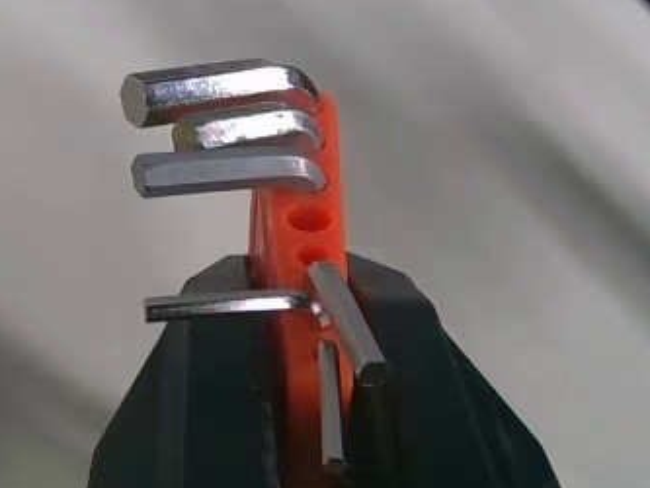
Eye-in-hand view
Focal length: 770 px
The range from the camera to the surface at 26,106 is 144mm.
distance from the surface at 34,414 to the surface at 514,112 is roughly 253mm
The camera sees the surface at 362,47 at a depth of 262mm.
Measured point to point, the surface at 303,373 and the surface at 549,481 are 23mm apart.
Depth comparison of the surface at 303,373 and the surface at 381,67: the farther is the surface at 381,67.
Weighing the surface at 34,414 against the surface at 549,481 for camera distance, the nearer is the surface at 549,481.
The 3D distance between the surface at 26,106 and the surface at 362,47 comes to 143mm.
The camera sees the surface at 514,112 at a depth of 322mm.
